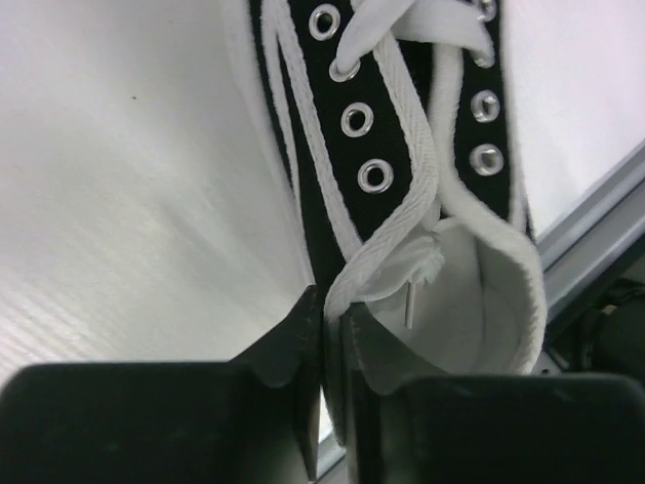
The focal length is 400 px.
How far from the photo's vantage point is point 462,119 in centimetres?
10.5

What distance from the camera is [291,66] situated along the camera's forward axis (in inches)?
4.43

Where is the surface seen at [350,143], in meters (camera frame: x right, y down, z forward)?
(0.008, -0.027, 0.108)

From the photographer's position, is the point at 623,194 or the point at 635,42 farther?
the point at 623,194

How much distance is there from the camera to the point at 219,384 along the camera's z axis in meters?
0.036

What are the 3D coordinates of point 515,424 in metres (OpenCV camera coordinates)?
(0.015, 0.014, 0.030)

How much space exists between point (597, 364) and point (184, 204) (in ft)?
0.770

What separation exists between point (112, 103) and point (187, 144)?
0.095ft

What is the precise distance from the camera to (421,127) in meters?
0.102

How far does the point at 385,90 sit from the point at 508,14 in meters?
0.121

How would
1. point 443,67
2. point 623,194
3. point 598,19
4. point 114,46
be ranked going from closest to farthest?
point 443,67 → point 114,46 → point 598,19 → point 623,194

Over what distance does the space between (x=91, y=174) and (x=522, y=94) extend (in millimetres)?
194

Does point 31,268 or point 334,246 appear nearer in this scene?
point 334,246

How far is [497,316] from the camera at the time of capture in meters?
0.125

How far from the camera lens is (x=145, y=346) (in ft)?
0.558

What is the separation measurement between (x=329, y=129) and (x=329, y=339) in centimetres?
5.8

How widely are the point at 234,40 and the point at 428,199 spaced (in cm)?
9.8

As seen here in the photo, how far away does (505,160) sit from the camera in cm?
10.6

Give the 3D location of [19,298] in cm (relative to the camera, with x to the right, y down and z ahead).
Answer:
(-11.5, 2.2, 15.3)

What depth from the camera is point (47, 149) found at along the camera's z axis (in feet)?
0.475

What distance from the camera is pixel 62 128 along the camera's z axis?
0.144 meters

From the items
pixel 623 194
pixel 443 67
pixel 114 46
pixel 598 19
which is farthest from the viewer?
pixel 623 194

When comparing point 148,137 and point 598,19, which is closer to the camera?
point 148,137
